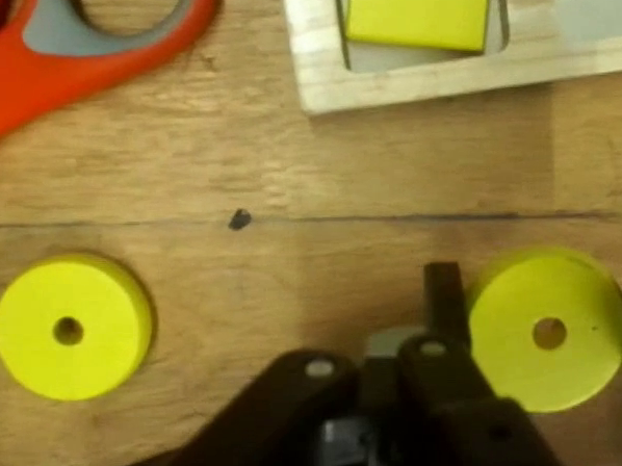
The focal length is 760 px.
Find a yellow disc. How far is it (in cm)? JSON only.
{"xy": [75, 325], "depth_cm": 19.4}
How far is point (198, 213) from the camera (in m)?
0.193
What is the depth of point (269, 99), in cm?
19.0
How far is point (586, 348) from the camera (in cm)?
16.6
